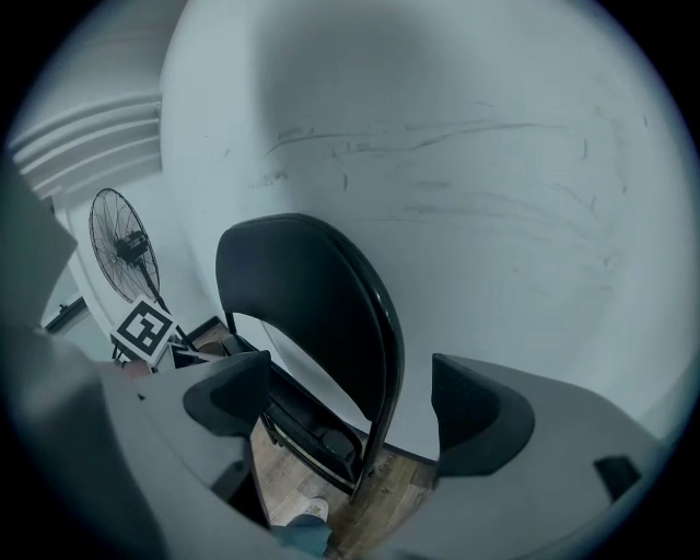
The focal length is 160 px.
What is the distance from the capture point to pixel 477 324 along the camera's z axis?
123mm

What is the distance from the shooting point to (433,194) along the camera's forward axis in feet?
0.333

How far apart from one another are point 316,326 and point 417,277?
11.6cm

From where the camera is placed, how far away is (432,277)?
0.129m

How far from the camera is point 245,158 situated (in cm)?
18.3

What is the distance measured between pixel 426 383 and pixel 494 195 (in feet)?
0.746

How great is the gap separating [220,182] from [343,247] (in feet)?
1.043

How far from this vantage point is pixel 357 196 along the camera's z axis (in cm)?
13.3

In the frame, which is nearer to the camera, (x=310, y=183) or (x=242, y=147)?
(x=310, y=183)

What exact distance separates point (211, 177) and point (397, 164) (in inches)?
15.47

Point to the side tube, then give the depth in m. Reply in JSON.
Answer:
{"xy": [394, 361], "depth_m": 0.127}

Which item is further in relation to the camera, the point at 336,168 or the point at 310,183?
the point at 310,183

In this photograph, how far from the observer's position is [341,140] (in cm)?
11.5

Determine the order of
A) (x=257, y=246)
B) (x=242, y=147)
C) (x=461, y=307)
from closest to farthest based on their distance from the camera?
(x=461, y=307) → (x=257, y=246) → (x=242, y=147)

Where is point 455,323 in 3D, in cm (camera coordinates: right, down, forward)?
(9.9, 4.3, 13.5)

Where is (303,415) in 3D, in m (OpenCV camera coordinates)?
(-0.065, 0.196, 0.189)

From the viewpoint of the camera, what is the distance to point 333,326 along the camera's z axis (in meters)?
0.160

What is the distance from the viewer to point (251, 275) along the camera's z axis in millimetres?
164
